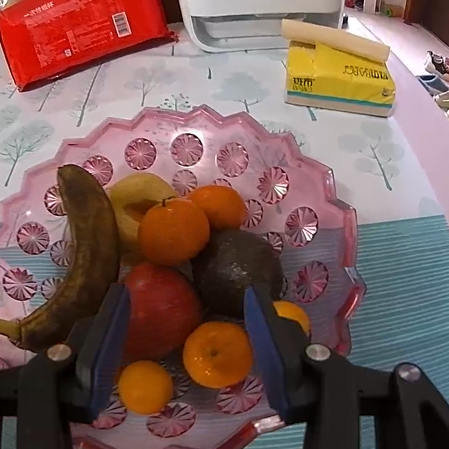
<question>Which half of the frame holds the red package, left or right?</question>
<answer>left</answer>
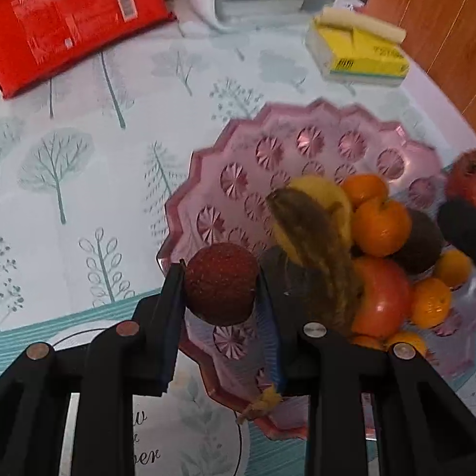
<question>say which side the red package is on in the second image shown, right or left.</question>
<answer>left</answer>
